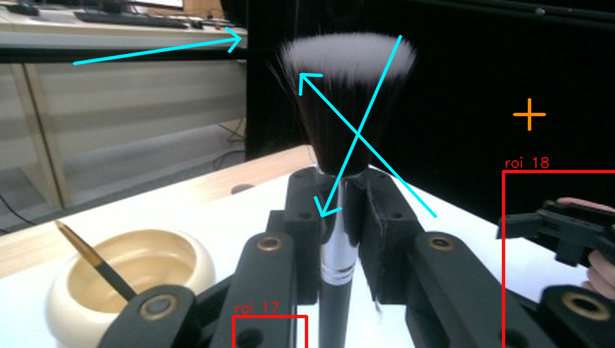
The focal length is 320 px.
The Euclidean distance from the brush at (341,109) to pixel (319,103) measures 6 mm.
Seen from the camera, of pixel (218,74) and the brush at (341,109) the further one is pixel (218,74).
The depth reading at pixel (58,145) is 1220 mm.
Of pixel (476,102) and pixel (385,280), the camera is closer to pixel (385,280).
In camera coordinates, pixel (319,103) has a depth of 77 mm.
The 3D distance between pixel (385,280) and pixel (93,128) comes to 1528 mm.
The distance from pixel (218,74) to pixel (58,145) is 794 mm.
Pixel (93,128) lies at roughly 1292 mm from the camera.
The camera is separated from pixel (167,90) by 1479 mm.
